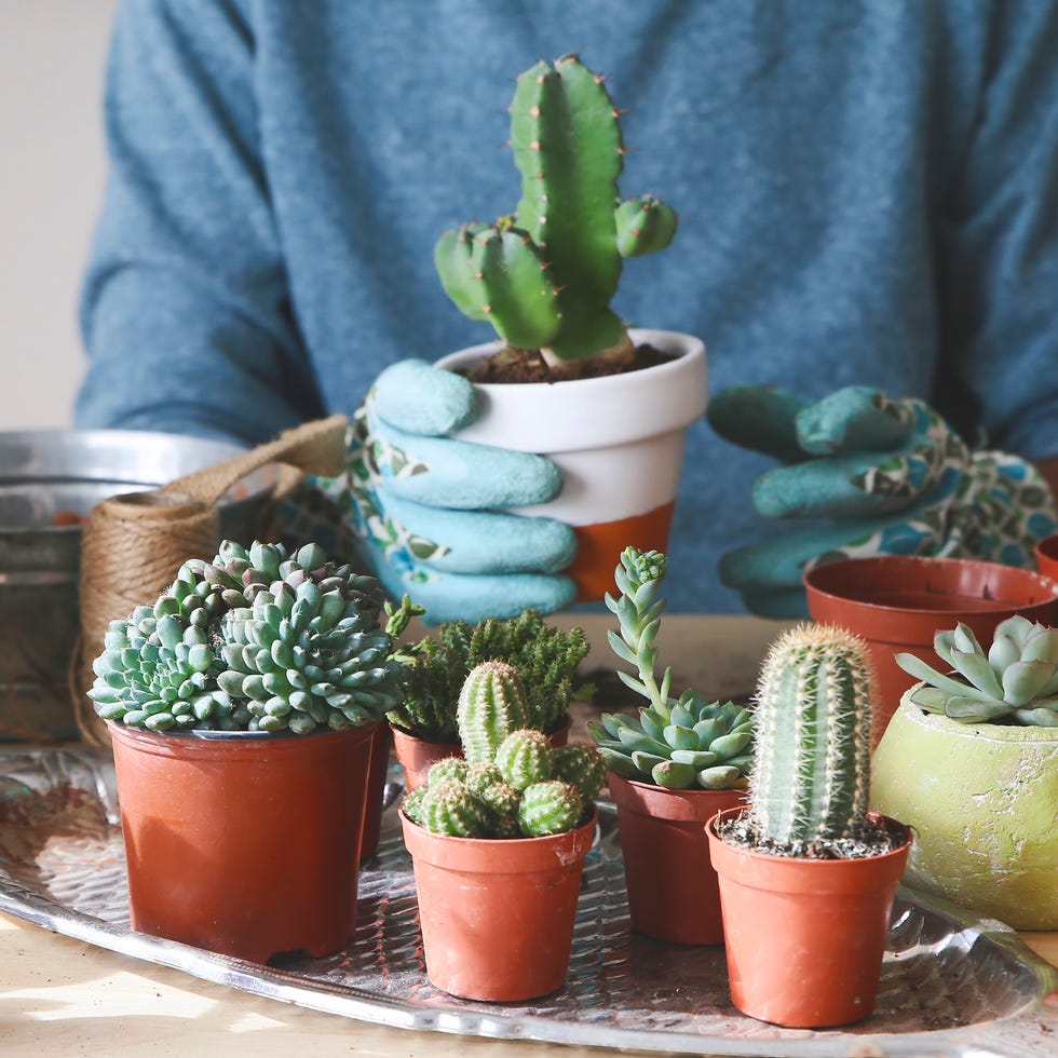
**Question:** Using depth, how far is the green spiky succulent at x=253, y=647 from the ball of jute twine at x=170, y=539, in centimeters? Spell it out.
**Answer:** Seventeen centimetres

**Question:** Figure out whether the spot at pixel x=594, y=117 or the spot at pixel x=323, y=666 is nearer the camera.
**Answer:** The spot at pixel x=323, y=666

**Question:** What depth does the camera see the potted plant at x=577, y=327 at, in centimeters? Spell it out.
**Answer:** Seventy-six centimetres

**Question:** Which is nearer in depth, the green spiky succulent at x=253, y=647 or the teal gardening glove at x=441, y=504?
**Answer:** The green spiky succulent

